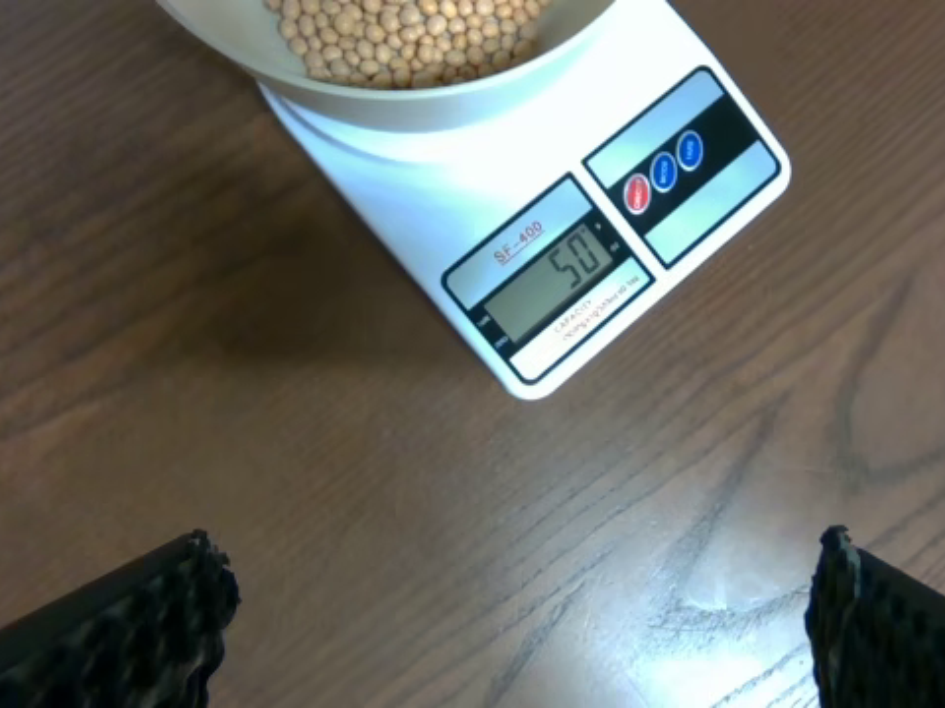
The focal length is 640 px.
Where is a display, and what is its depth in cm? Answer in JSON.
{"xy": [567, 266], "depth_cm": 25.3}
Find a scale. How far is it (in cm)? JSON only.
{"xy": [550, 213], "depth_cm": 25.1}
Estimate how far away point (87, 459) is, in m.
0.250
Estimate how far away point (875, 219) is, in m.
0.283
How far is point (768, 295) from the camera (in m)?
0.276
